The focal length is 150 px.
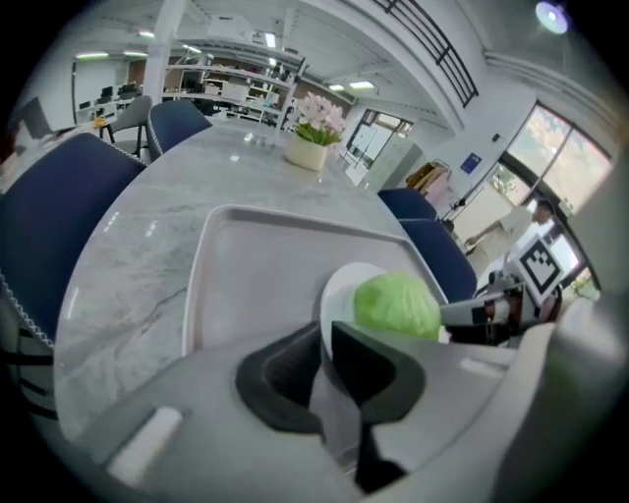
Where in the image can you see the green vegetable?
(396,304)

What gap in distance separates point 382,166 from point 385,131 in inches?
50.56

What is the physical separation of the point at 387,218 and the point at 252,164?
0.424 meters

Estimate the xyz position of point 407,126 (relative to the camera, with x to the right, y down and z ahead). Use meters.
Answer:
(2.464, -3.558, 3.119)

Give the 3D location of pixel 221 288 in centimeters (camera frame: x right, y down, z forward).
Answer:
(-9.2, 3.5, 12.0)

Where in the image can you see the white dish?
(340,288)

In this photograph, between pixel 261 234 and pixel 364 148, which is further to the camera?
pixel 364 148

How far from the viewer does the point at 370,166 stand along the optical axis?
13.241 feet

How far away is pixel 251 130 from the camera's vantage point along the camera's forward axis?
19.93 inches

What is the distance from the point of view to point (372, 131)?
385.7cm

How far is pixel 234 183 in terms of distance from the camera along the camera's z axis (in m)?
0.235

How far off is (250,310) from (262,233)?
0.096 meters

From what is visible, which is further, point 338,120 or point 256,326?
point 338,120

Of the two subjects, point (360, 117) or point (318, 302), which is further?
point (360, 117)

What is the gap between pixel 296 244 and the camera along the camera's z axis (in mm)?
194

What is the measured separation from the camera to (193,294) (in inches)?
3.89

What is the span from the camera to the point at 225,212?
0.513ft

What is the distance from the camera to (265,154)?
37.5 centimetres

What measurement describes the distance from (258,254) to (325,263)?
0.086 meters
